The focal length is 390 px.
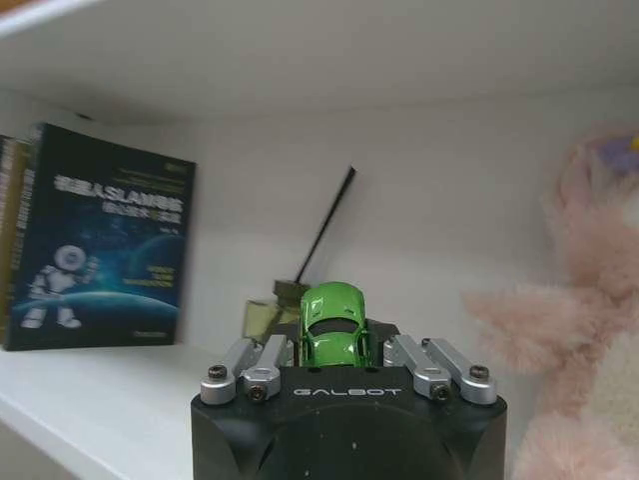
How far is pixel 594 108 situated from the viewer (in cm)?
25.2

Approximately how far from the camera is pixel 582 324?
0.18 metres

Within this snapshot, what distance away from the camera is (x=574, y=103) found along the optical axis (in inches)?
10.18

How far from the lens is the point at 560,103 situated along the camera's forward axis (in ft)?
0.86

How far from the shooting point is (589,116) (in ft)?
0.83
